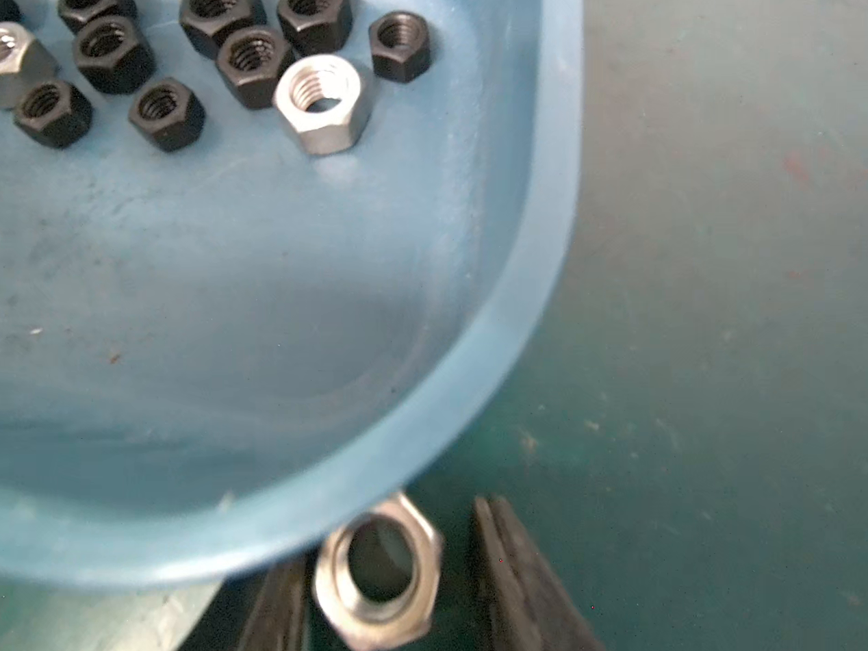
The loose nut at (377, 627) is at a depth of 3.3 inches.
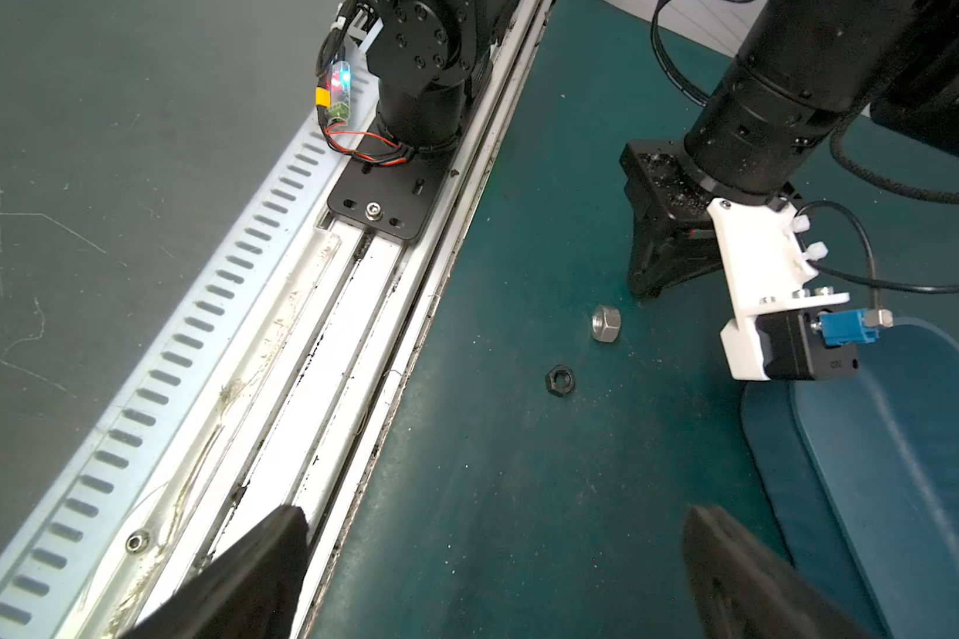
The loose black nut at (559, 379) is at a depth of 11.4 inches.
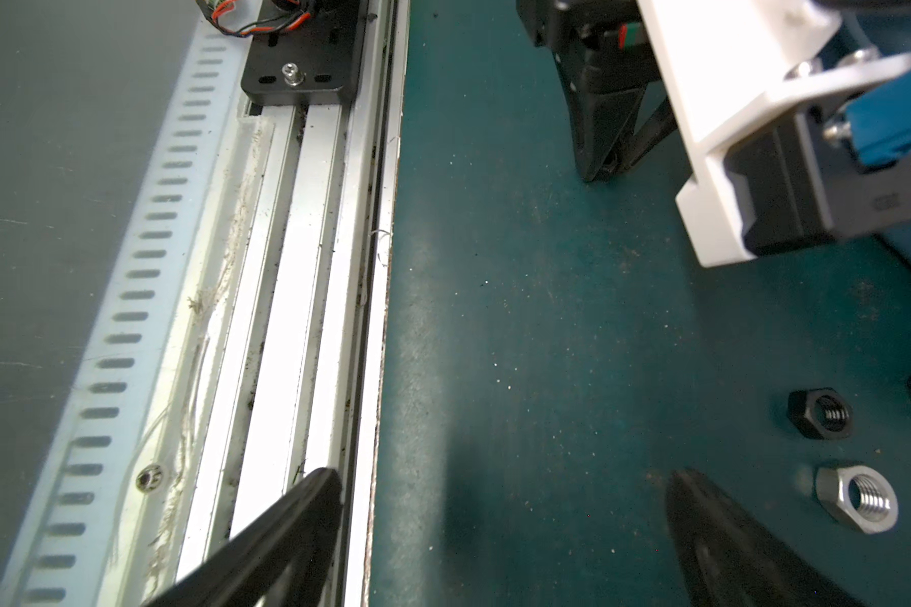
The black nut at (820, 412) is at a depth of 6.6 inches.
